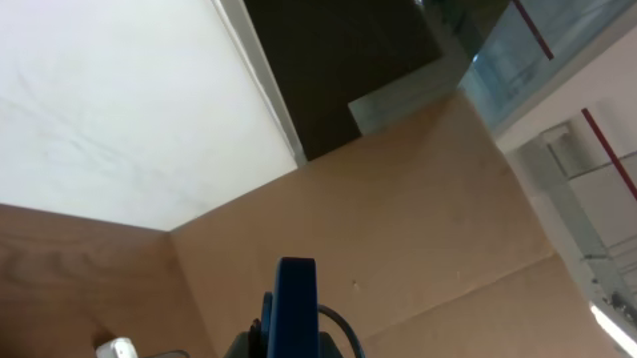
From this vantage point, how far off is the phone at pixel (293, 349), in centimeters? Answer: around 7.3 cm
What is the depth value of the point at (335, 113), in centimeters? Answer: around 103.7 cm
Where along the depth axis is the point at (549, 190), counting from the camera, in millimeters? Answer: around 3193 mm
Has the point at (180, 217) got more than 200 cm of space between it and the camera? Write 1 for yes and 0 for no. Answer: 0
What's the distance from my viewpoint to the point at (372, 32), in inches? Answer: around 35.1 in
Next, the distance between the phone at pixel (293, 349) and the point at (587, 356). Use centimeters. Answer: around 100.4 cm
